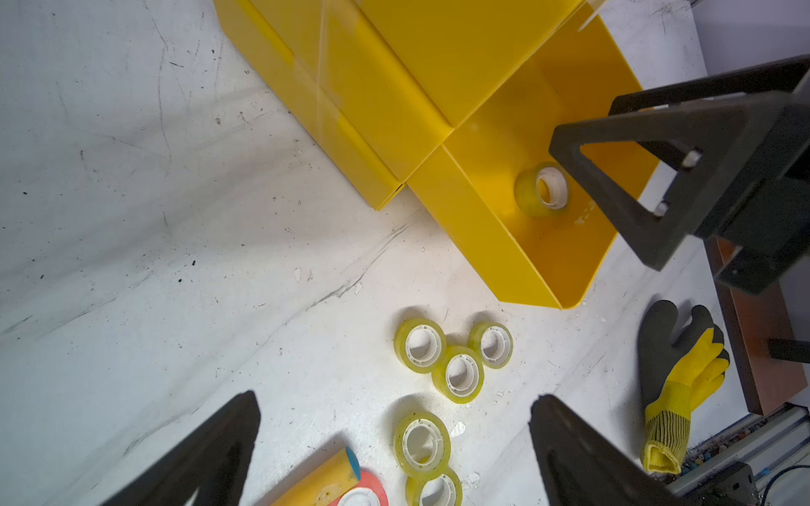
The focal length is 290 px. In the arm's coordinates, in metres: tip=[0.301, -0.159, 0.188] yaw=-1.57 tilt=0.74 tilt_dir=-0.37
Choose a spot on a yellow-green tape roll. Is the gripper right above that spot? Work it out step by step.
Yellow-green tape roll: pixel (420, 341)
Spot straight below the gripper: (337, 351)
Error right in the image ~ 0.080 m
Error up in the image ~ 0.006 m
Image right, in the arm's axes = (cos(yaw), sin(yaw)) = (cos(-1.57), sin(-1.57)) = (0.001, -1.000)
Image up, in the arm's axes = (-sin(yaw), cos(yaw)) = (1.000, 0.001)
Move = error right * image right + error up * image up = 0.080 * (0.001, -1.000) + 0.006 * (1.000, 0.001) = (0.006, -0.080) m
Target = tip + move = (0.301, -0.159) + (0.006, -0.080) = (0.307, -0.239) m
Length of the move = sqrt(0.006**2 + (-0.080)**2) = 0.080 m
Lined up (within 0.02 m)? 0.080 >= 0.02, so no
